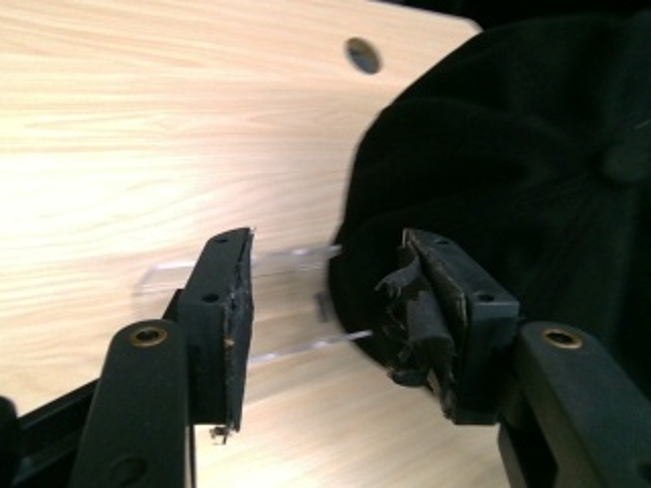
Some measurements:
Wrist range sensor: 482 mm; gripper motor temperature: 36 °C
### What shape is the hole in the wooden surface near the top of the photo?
Round

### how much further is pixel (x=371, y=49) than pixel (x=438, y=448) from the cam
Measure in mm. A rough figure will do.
124 millimetres.

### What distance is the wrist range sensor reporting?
The wrist range sensor is reporting 482 mm.

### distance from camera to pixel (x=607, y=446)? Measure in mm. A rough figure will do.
53 millimetres.

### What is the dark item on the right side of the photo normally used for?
Wearing on the head

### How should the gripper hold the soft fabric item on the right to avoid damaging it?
Pinch it gently by an edge

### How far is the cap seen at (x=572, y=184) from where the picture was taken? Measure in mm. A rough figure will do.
185 millimetres.

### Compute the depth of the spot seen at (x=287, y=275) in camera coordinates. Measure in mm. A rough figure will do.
368 millimetres.

